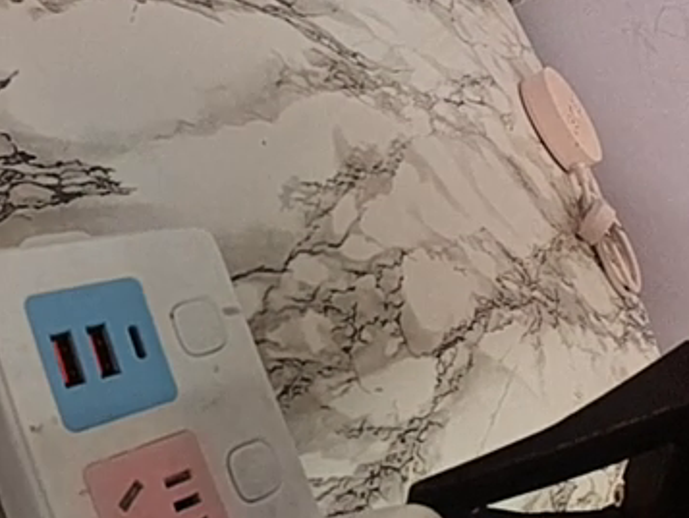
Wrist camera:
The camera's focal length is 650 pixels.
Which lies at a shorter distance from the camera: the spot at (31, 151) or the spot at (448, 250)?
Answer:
the spot at (31, 151)
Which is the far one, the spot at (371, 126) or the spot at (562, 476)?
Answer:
the spot at (371, 126)
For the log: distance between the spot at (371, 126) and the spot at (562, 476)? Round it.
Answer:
25 cm
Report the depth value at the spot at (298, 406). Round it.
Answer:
23 cm
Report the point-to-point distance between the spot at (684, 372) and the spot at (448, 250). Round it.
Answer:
22 cm
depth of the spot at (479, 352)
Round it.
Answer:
33 cm
